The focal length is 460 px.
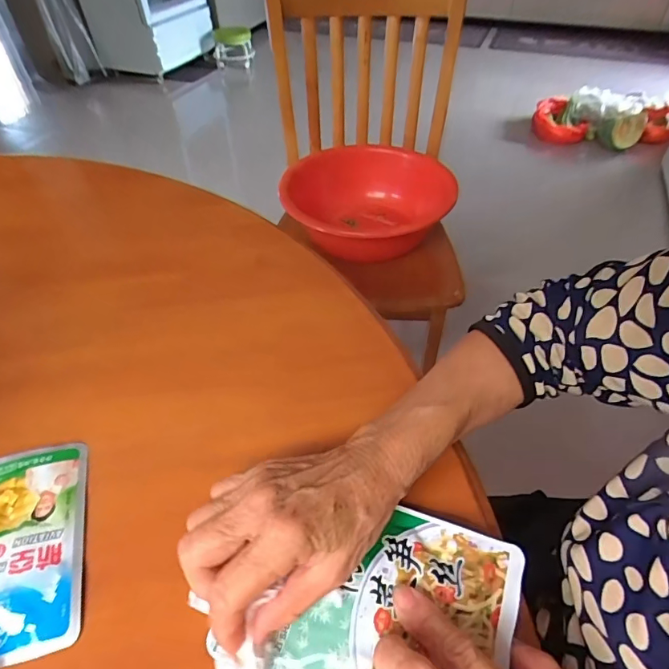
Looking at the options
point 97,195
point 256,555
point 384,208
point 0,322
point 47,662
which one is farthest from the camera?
point 384,208

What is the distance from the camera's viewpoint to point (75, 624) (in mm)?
251

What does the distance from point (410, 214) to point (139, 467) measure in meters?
0.91

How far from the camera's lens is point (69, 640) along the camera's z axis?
0.25 metres

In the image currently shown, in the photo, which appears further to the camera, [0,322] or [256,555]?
[0,322]

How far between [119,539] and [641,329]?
1.106 feet

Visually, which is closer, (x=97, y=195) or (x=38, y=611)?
(x=38, y=611)

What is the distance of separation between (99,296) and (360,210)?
2.427 feet

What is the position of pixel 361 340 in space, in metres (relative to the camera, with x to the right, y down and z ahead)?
(0.023, 0.005, 0.397)

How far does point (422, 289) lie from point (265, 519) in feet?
2.42

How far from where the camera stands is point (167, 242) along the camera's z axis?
1.594 ft

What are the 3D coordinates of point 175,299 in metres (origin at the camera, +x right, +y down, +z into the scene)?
(-0.151, -0.033, 0.435)

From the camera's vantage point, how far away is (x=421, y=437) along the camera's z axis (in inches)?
10.55

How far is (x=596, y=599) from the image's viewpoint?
0.831ft

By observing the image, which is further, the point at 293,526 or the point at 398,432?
the point at 398,432

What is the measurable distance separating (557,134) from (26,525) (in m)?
2.47

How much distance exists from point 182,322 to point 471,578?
304mm

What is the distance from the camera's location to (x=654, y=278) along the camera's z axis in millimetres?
264

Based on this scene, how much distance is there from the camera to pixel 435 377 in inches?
11.92

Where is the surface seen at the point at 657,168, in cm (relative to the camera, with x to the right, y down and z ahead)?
(153.9, -79.4, 218.1)

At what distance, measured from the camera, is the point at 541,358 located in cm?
31.4

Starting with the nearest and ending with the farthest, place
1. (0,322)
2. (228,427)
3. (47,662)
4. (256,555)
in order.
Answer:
(256,555) < (47,662) < (228,427) < (0,322)

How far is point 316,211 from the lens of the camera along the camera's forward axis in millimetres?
1068
